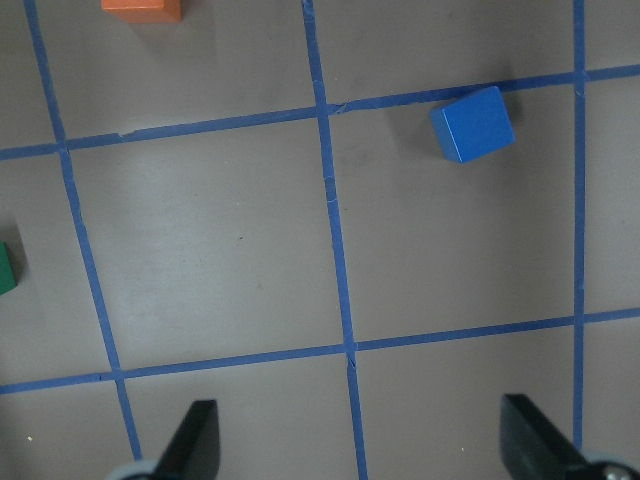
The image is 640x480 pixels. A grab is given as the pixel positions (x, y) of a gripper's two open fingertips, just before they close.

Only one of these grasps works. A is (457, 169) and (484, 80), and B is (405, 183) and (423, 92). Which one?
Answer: A

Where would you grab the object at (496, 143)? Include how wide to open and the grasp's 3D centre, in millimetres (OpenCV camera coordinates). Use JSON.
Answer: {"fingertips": [[430, 94], [504, 154]], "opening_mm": 87, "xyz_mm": [127, -100, 414]}

